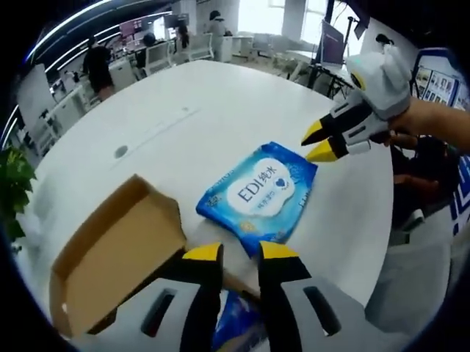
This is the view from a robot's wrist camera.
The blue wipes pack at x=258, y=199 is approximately 4.6 inches in width.
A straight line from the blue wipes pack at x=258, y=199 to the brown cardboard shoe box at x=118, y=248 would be 8.8 inches long.
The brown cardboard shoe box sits 6.1 inches from the camera.
